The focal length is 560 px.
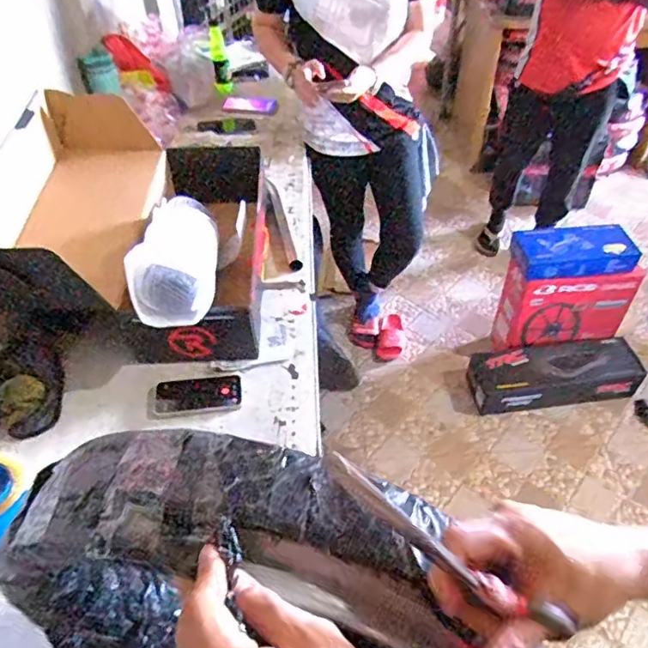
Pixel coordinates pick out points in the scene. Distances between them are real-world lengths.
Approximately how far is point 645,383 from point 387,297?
3.161ft

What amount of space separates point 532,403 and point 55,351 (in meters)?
1.403

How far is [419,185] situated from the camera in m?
1.654

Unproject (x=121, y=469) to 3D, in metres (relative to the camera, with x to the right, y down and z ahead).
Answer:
(-0.136, 0.100, 0.382)

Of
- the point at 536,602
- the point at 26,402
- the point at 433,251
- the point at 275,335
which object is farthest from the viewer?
the point at 433,251

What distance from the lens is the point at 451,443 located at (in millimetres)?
1705

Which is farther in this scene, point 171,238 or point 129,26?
point 129,26

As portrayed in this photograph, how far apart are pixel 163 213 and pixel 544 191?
1930 mm

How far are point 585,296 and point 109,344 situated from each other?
1.404m

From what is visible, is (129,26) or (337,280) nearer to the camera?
(129,26)

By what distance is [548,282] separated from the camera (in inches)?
66.55

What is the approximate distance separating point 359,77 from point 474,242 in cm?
119.5

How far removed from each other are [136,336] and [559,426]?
52.66 inches

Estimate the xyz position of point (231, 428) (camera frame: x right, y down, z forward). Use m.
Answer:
(-0.148, 0.175, 0.912)

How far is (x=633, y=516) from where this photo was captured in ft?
4.948

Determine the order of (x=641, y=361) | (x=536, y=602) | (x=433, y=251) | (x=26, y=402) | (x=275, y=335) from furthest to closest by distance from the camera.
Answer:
(x=433, y=251)
(x=641, y=361)
(x=275, y=335)
(x=26, y=402)
(x=536, y=602)

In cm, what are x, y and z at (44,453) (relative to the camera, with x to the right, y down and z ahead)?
(-44.7, 21.4, 92.3)

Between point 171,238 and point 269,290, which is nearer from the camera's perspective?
point 171,238

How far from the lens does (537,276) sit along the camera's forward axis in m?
1.683

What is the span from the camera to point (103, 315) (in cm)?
95.6

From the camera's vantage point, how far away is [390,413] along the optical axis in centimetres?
177.9

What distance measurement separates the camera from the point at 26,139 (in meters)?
1.124

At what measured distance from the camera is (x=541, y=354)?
1.753 meters
